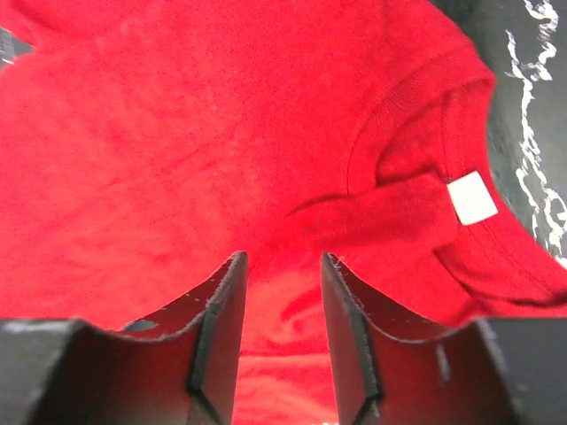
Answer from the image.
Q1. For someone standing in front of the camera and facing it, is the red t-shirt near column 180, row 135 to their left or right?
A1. Right.

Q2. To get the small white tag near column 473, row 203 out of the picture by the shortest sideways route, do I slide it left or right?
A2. Right.

